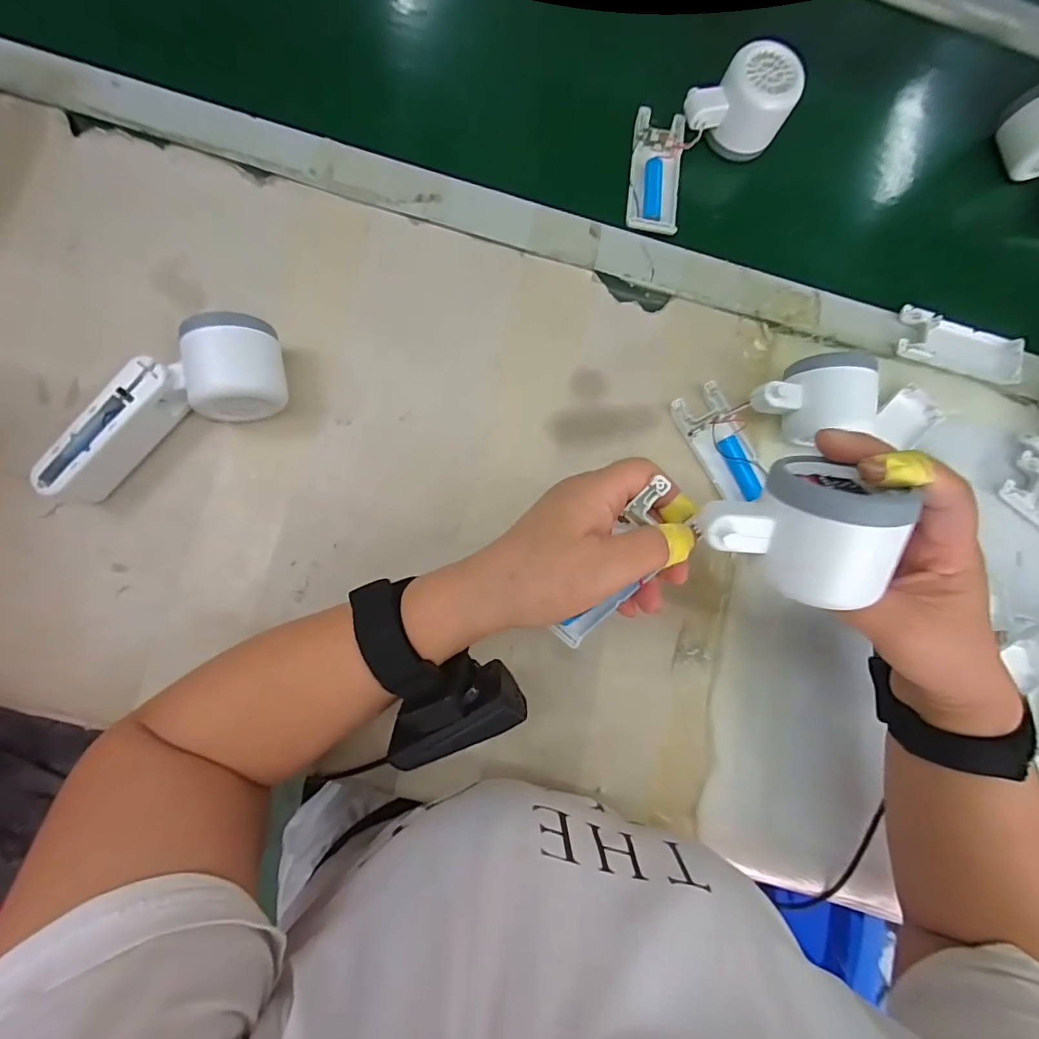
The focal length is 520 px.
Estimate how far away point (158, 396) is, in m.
0.311
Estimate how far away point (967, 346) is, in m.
0.415
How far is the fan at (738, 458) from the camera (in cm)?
38.1
